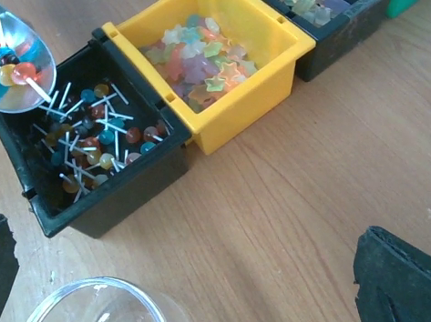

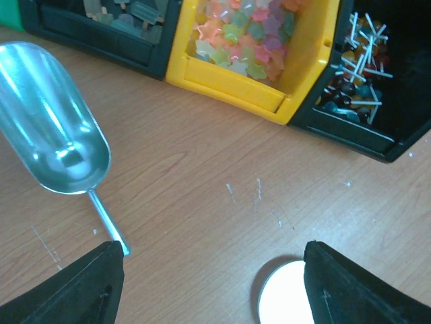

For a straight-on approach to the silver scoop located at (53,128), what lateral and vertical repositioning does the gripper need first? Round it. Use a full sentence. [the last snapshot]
Lining up the fingers on the silver scoop located at (53,128) means moving them 12 cm to the left and 1 cm up.

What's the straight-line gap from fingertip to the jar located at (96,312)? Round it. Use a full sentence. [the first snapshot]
Measured at the fingertips, my distance to the jar located at (96,312) is 23 cm.

